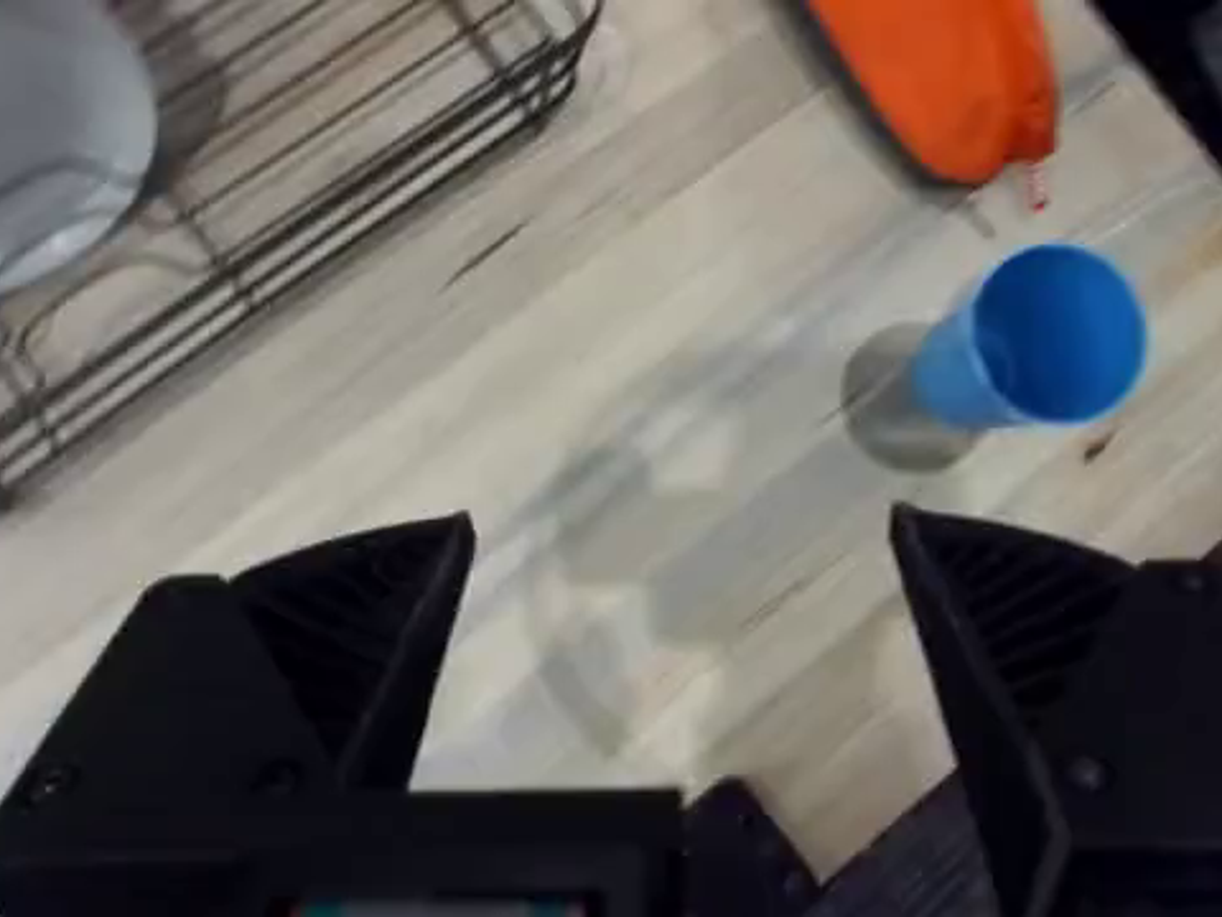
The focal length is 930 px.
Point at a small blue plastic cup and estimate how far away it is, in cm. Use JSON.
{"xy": [1027, 357], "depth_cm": 45.9}
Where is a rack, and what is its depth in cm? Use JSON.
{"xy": [342, 103], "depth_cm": 47.3}
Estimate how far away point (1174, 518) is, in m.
0.48
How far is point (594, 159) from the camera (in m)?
0.48
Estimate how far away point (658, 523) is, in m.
0.47
